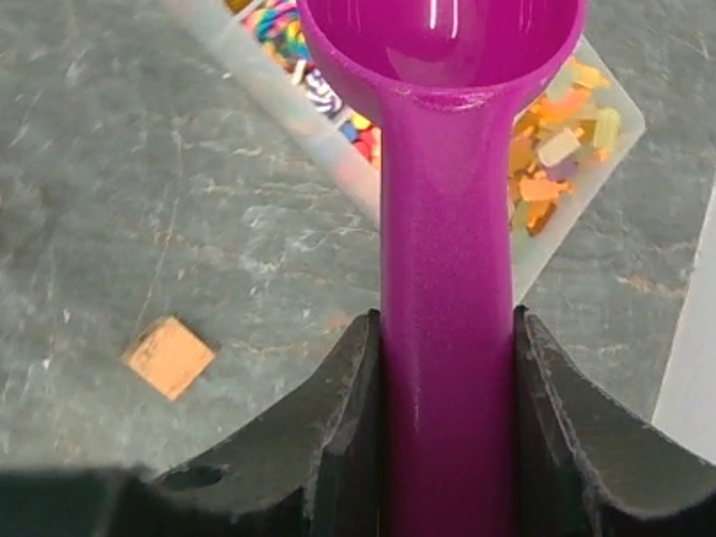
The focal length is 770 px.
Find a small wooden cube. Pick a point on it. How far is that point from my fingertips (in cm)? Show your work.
Where the fingertips would meet: pixel (452, 330), depth: about 15.0 cm
Small wooden cube: pixel (169, 357), depth: about 37.0 cm
Ahead = object depth - fingertip depth = 37.0 - 15.0 = 22.0 cm
Right of the fingertips: about -14.0 cm
Down from the fingertips: about 3.8 cm
Distance = sqrt(ahead^2 + right^2 + down^2) = sqrt(22.0^2 + (-14.0)^2 + 3.8^2) = 26.4 cm
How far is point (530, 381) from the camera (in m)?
0.11
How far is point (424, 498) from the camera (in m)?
0.12
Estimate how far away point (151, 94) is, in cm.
40.3
